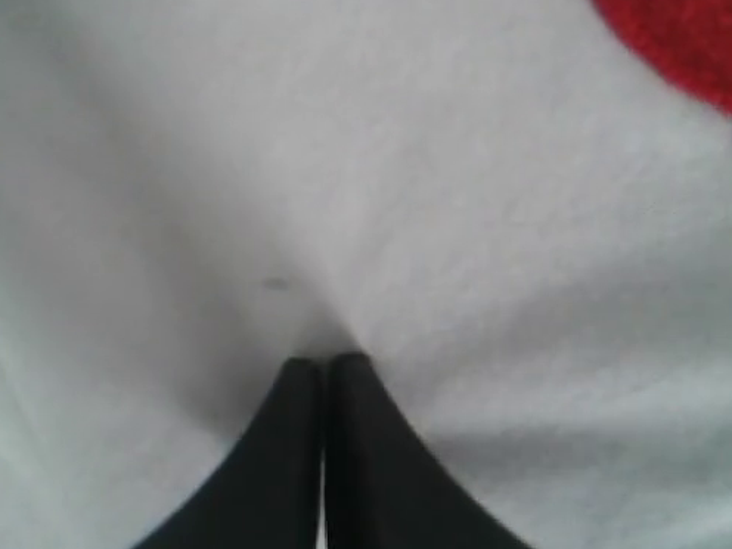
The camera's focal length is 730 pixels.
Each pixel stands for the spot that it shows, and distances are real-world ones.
Input: How far is pixel <483, 145> from pixel <588, 158>? Tell me briefly.
Output: I get 1.4 centimeters.
Input: camera to pixel <588, 158> distance pls
Tell me briefly.
Output: 10.0 centimeters from the camera.
Input: If I drew a straight line from pixel <101, 261> to pixel <390, 443>, how long would it be? Tell me briefly.
Output: About 5.7 centimeters apart.
Input: From the camera, how far is pixel <610, 427>? Tell me briefly.
Output: Looks like 11.3 centimeters.
